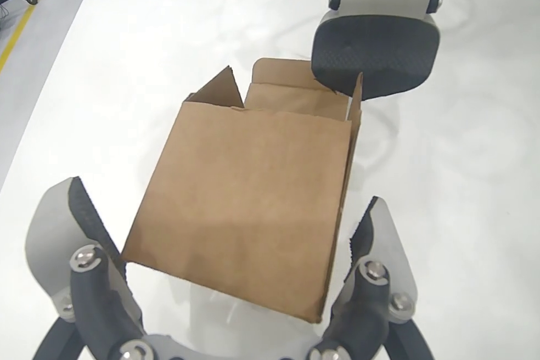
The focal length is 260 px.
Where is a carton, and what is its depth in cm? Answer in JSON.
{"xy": [252, 189], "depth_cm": 10.3}
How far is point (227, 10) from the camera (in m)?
0.276
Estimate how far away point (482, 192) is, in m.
0.160
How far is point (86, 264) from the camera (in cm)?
7.7
